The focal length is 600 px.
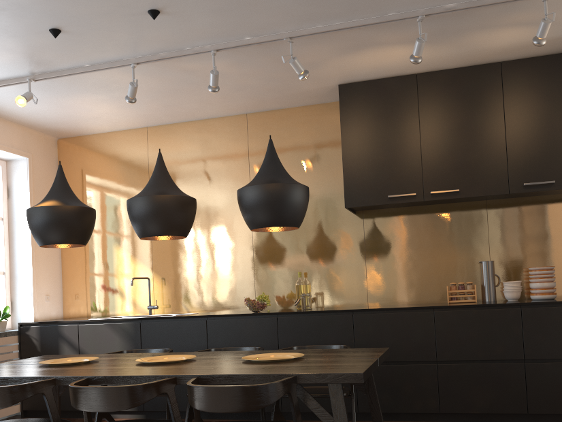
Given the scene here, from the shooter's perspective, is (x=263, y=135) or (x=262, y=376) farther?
(x=263, y=135)

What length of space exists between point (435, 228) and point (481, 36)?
1.67 meters

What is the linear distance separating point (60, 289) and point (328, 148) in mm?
3148

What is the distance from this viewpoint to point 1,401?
9.31 feet

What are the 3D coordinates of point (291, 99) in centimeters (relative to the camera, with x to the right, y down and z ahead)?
(10, -100, 557)

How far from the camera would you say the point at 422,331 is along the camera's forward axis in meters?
4.55

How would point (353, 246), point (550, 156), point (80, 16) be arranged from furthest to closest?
point (353, 246) → point (550, 156) → point (80, 16)

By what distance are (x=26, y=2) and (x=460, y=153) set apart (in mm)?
3235

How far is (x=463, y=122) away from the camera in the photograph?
4875 mm

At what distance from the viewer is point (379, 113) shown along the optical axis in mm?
5079

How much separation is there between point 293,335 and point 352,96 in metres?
2.06

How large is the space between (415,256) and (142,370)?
2956 millimetres

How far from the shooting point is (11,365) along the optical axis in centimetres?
375

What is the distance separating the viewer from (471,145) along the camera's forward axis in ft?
15.9

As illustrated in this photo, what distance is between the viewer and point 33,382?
2.95 metres

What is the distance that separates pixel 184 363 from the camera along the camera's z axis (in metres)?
3.34

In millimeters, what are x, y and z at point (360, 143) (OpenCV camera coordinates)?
(663, -561, 5094)

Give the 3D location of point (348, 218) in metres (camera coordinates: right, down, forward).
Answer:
(0.62, 0.07, 5.53)

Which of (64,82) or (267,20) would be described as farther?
(64,82)

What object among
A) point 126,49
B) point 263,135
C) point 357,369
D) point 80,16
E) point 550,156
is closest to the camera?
point 357,369

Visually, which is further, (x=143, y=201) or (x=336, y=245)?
(x=336, y=245)

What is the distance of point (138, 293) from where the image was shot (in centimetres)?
605

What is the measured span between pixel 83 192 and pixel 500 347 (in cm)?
436
